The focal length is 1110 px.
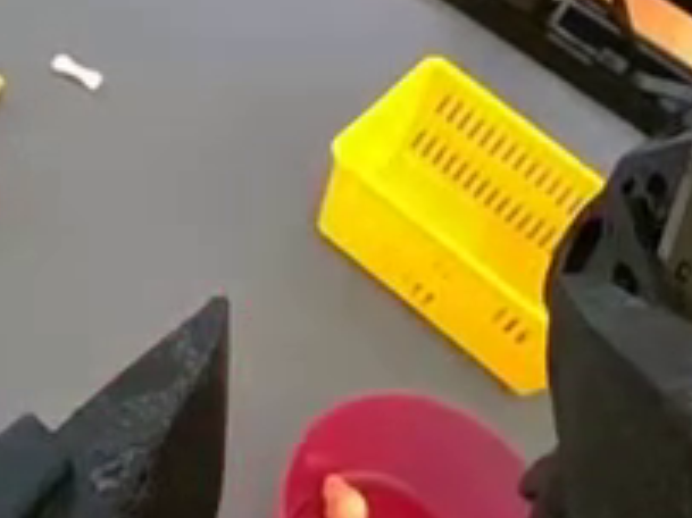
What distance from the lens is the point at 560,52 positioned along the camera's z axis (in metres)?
0.71

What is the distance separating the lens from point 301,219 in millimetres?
541

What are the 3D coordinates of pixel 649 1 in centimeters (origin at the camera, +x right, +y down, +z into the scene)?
(22.7, -19.5, 83.5)

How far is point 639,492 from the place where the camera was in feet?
0.28

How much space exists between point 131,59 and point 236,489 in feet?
0.77

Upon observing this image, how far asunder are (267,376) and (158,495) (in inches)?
15.95

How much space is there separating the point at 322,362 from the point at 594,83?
1.038ft

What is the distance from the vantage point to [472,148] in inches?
22.95

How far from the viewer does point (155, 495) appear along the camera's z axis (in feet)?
0.24

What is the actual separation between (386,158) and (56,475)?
525mm

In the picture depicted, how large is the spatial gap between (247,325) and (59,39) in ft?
0.59

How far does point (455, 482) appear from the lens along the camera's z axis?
1.517 ft

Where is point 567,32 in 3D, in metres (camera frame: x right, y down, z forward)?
(0.144, -0.150, 0.727)

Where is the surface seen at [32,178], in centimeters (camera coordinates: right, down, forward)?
(-14.1, -3.6, 48.3)

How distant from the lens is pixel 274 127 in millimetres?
571

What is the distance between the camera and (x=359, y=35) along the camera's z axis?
2.129ft

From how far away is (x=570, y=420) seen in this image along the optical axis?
3.90 inches

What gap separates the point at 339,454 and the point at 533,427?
0.12m
